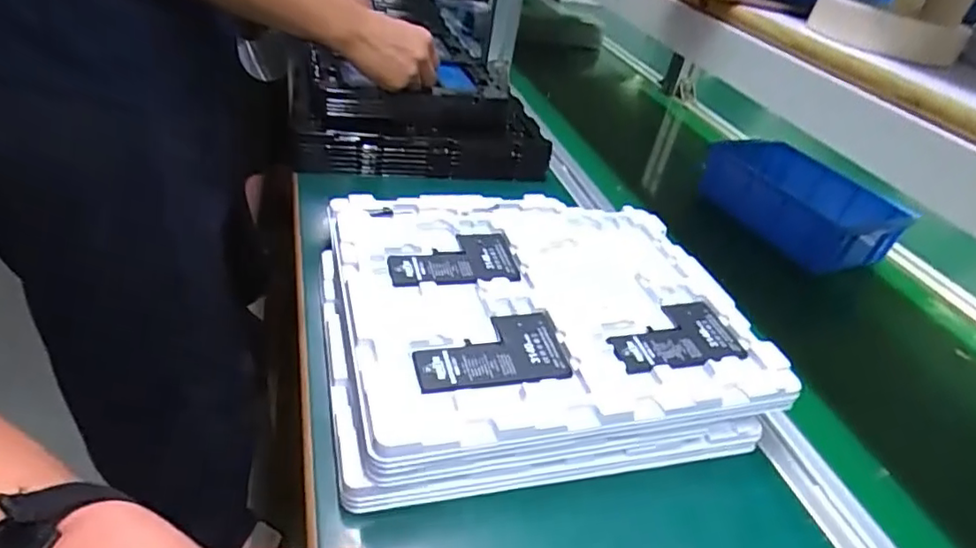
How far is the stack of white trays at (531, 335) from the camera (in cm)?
45.7
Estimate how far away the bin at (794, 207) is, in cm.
68.8
